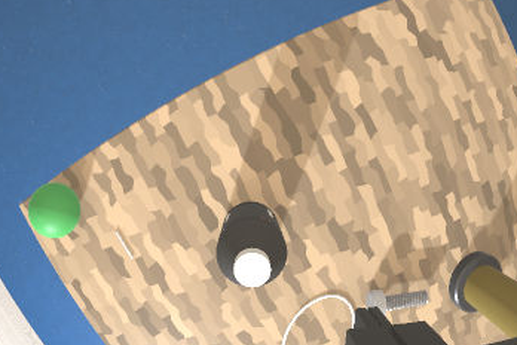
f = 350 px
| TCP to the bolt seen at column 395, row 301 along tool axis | 24.0 centimetres. |
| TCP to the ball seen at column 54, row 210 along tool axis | 20.9 centimetres. |
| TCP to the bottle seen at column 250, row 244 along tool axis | 15.0 centimetres. |
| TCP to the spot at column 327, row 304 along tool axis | 26.8 centimetres. |
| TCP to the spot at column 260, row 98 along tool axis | 26.5 centimetres. |
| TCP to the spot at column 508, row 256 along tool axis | 26.3 centimetres. |
